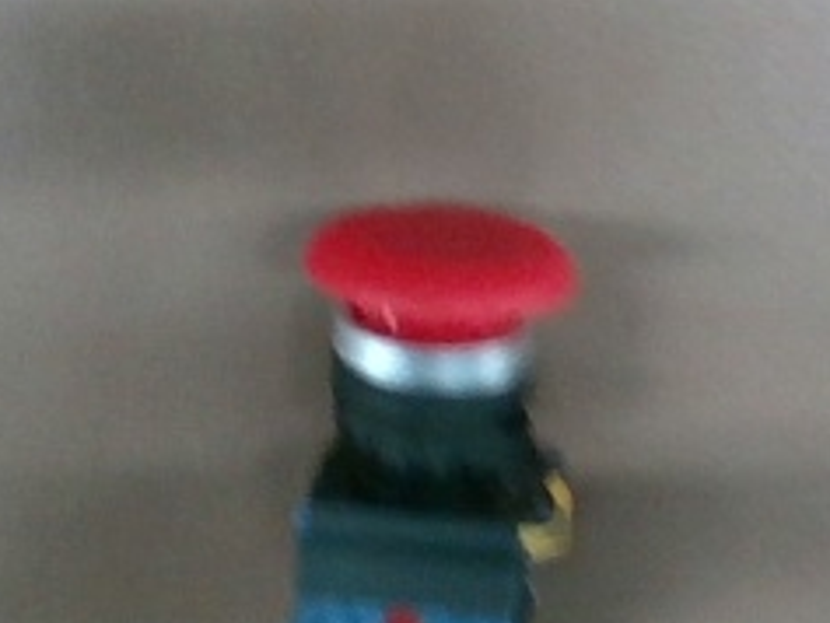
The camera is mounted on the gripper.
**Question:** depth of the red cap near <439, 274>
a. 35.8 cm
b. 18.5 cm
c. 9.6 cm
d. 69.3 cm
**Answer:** b. 18.5 cm

